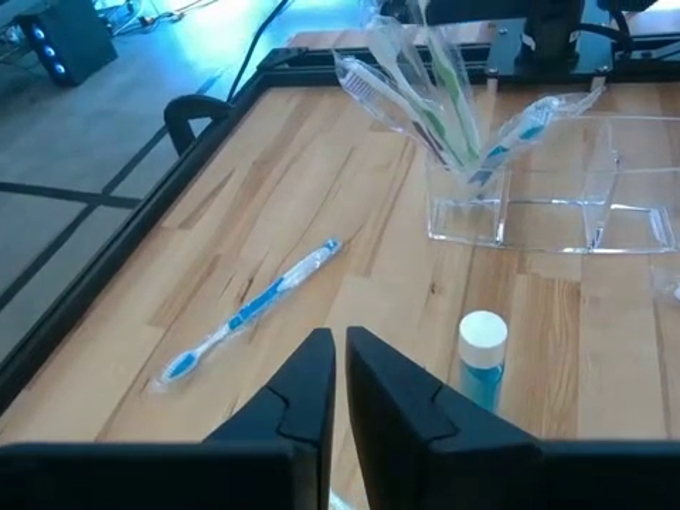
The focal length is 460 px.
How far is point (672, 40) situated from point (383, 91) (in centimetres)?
41.4

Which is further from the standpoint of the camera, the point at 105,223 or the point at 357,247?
the point at 105,223

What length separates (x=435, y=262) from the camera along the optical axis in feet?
1.26

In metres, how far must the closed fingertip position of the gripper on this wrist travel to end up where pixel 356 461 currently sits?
0.21

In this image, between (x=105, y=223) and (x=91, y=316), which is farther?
(x=105, y=223)

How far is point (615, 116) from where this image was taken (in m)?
0.48

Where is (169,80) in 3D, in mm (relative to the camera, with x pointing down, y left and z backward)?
(-1112, 1085, -2828)

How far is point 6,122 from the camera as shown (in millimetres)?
2787

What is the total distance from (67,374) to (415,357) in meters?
0.28

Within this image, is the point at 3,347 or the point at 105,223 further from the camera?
the point at 105,223

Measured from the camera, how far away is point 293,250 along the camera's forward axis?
16.60 inches

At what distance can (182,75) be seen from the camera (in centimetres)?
283.4

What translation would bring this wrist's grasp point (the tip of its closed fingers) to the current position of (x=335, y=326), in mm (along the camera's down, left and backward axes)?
(35, 5, -247)

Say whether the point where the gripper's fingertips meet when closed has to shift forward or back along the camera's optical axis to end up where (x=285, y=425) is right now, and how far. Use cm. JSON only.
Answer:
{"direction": "back", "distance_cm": 4.9}

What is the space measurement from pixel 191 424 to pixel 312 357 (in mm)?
272

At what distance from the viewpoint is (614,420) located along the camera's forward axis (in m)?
0.28

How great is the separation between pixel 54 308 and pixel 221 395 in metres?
0.19

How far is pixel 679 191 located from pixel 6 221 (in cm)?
242.7

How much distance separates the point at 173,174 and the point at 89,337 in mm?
211

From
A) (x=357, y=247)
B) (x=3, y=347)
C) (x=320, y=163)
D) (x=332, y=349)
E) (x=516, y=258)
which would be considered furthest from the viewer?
(x=3, y=347)

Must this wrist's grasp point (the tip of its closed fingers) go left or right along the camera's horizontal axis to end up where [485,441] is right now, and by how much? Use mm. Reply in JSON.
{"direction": "right", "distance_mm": 18}

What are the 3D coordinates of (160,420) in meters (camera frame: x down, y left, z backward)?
(0.120, 0.131, -0.323)

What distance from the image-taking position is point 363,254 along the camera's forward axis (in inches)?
15.96

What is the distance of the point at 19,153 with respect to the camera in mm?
2450

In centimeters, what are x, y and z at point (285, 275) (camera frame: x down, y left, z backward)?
(1.7, 4.7, -38.8)

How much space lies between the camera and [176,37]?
335.9 cm

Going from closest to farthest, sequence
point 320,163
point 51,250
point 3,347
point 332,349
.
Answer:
point 332,349
point 320,163
point 3,347
point 51,250
